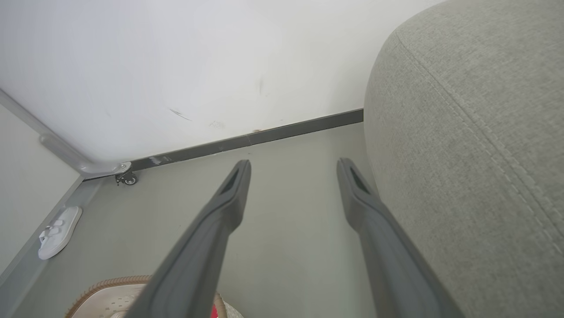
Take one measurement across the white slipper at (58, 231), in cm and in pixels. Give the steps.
Actual span: about 7.4 cm
Edge pixels: (51, 224), (69, 241)
Span in the image = sqrt((69 - 51)^2 + (241 - 224)^2) = 25 px
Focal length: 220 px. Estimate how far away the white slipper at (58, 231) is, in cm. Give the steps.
Depth = focal length * actual span / span in the image = 220 * 7.4 / 25 = 65.1 cm
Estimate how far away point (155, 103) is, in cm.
60.2
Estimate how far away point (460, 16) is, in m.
0.196
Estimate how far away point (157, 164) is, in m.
0.785
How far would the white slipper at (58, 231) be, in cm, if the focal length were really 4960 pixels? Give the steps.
Depth = focal length * actual span / span in the image = 4960 * 7.4 / 25 = 1468.2 cm
